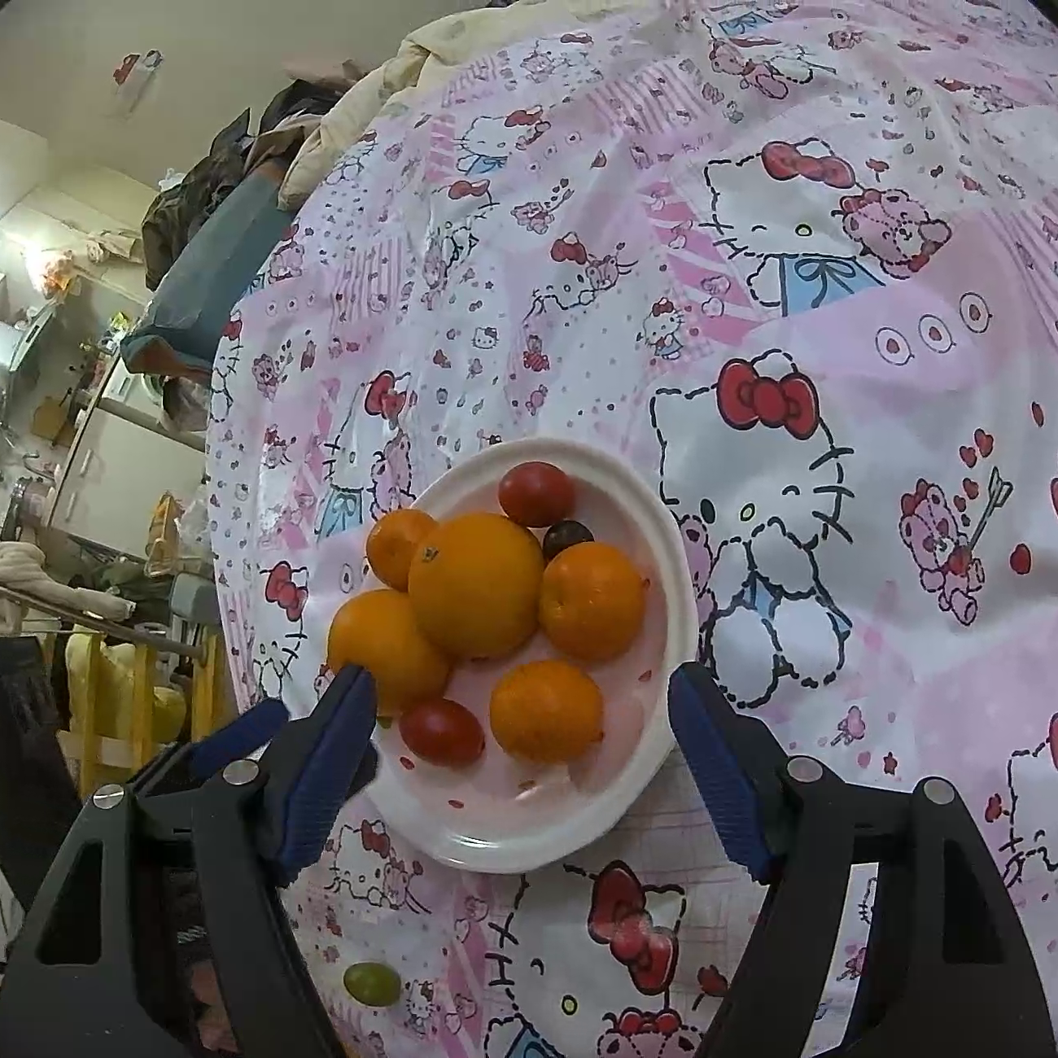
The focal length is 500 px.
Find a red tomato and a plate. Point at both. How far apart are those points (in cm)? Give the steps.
Red tomato: pixel (535, 494), depth ≈ 21.5 cm
Plate: pixel (503, 813), depth ≈ 19.4 cm
Difference across the image ≈ 13.8 cm
Depth difference = 21.5 − 19.4 = 2.1 cm
Straight-line distance = √(difference across the image² + depth difference²) = √(13.8² + 2.1²) = 14.0 cm
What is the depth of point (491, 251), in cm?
31.6
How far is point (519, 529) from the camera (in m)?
0.215
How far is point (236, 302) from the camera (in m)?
0.484
